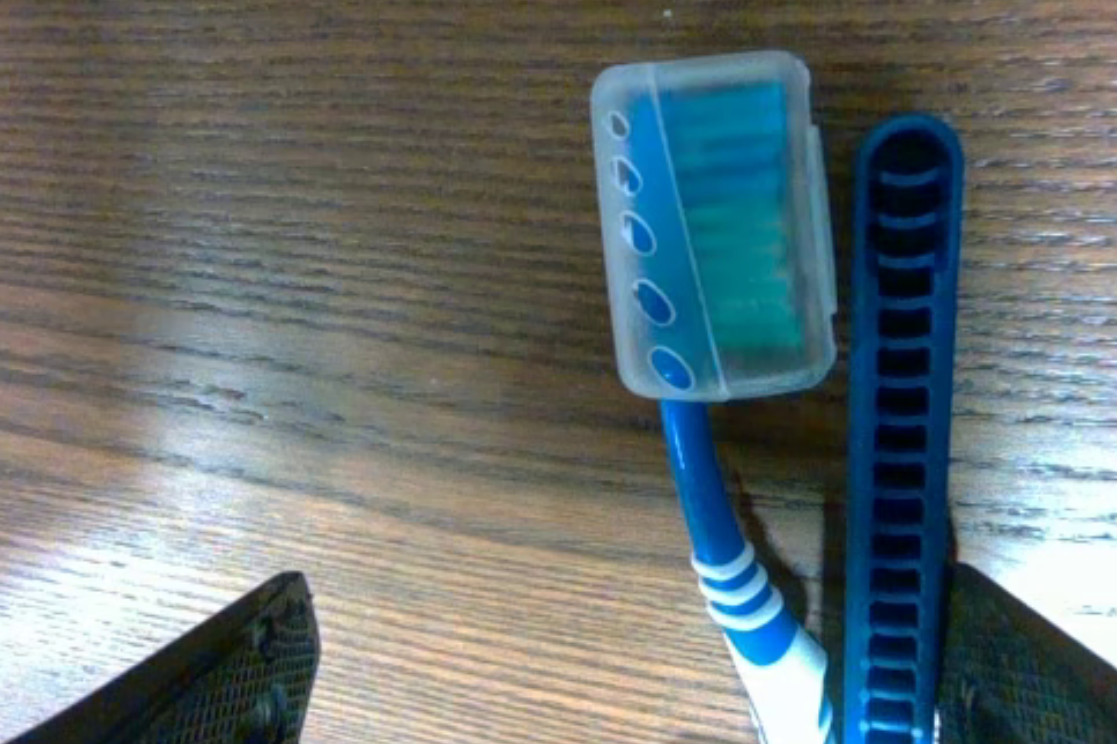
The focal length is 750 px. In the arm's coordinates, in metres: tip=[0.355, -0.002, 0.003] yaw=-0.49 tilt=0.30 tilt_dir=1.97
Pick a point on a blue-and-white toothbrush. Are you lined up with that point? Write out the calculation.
Blue-and-white toothbrush: pixel (718, 236)
Going straight down, the gripper lands at: (618, 556)
Gap right in the image ≈ 0.013 m
Gap up in the image ≈ 0.048 m
Image right, in the arm's axes = (cos(yaw), sin(yaw)) = (cos(-0.49), sin(-0.49)) = (0.882, -0.471)
Image up, in the arm's axes = (-sin(yaw), cos(yaw)) = (0.471, 0.882)
Move = gap right · image right + gap up · image up = 0.013 · (0.882, -0.471) + 0.048 · (0.471, 0.882) = (0.034, 0.036) m
Goal = tip + move = (0.355, -0.002) + (0.034, 0.036) = (0.389, 0.034) m
Length of the move = √(0.034² + 0.036²) = 0.050 m
Lined up (within 0.02 m)? 0.050 ≥ 0.02, so no
